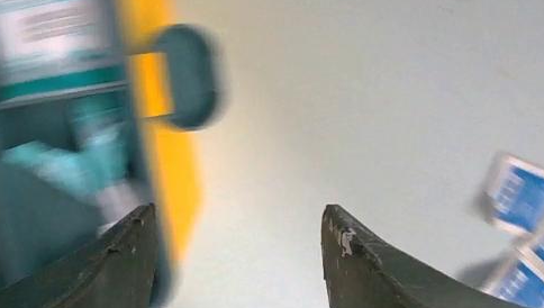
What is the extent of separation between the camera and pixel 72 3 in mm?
209

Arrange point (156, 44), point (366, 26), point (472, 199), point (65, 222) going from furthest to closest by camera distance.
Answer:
point (472, 199)
point (366, 26)
point (65, 222)
point (156, 44)

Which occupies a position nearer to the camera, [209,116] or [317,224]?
[209,116]

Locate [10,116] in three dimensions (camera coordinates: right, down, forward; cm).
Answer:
(-12.3, -1.8, 22.0)

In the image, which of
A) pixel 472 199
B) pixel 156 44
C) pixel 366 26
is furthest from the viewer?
pixel 472 199

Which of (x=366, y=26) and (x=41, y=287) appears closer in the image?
(x=41, y=287)

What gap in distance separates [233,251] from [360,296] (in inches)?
10.46

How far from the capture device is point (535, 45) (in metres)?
0.322

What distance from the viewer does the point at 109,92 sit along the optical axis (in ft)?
0.727

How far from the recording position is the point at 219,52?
12.69 inches

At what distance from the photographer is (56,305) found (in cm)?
7.2

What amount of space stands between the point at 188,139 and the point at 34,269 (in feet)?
0.433

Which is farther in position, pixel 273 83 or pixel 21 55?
pixel 273 83

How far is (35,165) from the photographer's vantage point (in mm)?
225

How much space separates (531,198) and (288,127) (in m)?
0.175

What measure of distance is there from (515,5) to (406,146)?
11.2 centimetres

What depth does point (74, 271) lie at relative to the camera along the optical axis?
3.50 inches

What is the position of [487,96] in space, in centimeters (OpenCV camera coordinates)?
(14.2, -3.9, 32.9)

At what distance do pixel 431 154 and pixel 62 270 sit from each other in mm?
290

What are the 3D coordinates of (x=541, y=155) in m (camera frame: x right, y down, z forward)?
(0.182, 0.001, 0.338)

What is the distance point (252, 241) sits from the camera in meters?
0.353

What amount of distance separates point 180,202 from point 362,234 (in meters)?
0.157

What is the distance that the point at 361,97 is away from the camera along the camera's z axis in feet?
1.081
